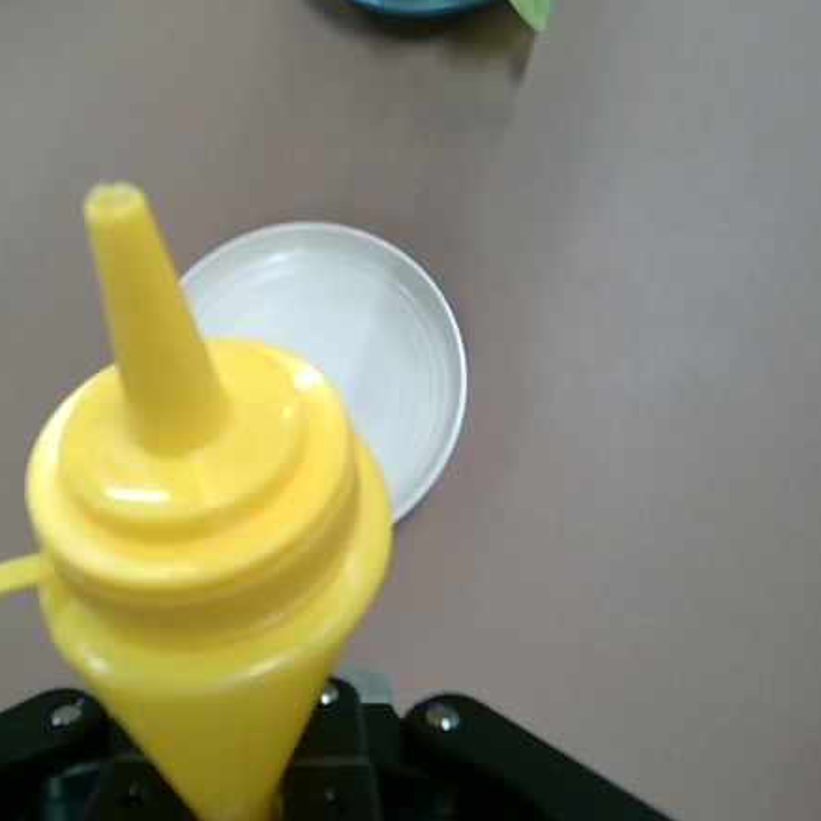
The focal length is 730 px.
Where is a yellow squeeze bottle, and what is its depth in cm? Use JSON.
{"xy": [208, 505], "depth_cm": 8.0}
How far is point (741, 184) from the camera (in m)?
0.420
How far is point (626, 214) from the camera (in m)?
0.429
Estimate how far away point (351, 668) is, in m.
0.397
